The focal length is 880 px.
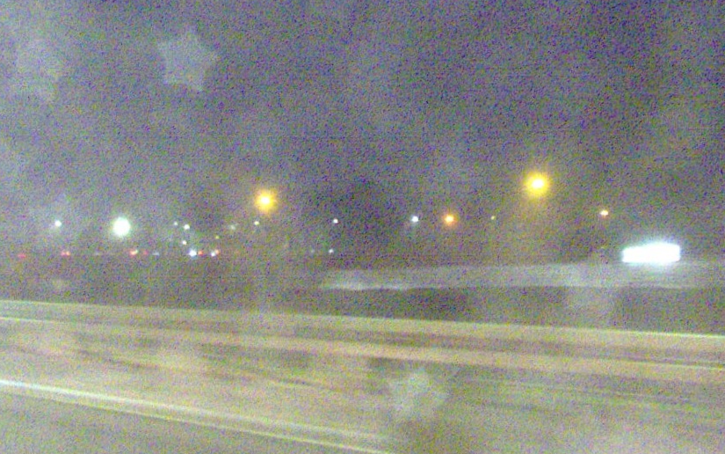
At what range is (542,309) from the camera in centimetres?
1107

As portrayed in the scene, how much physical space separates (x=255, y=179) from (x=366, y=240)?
871cm

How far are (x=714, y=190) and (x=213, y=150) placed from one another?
502 inches

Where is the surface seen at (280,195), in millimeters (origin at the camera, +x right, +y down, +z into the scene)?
(-2074, -775, 22056)

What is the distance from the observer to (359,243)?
1366 centimetres

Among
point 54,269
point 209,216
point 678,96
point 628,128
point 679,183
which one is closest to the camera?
point 678,96

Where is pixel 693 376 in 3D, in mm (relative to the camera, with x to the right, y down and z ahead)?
(2040, 897, 5582)

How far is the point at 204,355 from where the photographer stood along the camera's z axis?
36.2ft

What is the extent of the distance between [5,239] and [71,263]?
3.15m

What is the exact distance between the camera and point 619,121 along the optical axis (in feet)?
44.5

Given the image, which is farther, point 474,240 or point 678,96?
point 474,240

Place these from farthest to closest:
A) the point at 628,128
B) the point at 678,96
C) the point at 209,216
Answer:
the point at 209,216
the point at 628,128
the point at 678,96

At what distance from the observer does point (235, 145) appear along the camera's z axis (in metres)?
22.1

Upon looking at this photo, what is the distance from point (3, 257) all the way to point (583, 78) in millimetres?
12002

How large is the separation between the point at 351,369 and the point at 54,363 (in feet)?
10.8

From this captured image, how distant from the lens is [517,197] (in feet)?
44.7

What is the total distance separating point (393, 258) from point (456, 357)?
634 centimetres

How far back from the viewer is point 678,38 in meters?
13.2

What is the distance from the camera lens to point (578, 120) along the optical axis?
12.7 meters

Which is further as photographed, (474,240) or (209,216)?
(209,216)

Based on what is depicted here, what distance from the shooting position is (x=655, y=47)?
13.3 metres

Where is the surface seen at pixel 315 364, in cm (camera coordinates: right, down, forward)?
(-55, 153, 1001)
